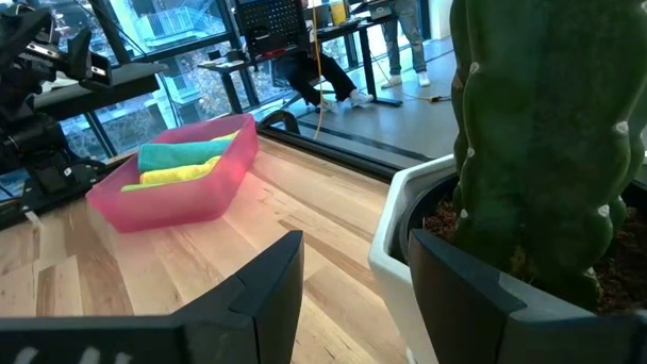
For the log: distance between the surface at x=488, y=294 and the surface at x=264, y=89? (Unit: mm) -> 3735 mm
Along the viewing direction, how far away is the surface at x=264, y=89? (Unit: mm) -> Around 3610 mm.
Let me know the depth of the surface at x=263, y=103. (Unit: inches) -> Estimated at 142.5 in.
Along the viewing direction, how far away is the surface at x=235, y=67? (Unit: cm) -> Its depth is about 247.8 cm.
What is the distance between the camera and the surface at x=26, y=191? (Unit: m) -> 0.631 m or so.
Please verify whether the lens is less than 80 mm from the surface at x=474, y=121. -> no
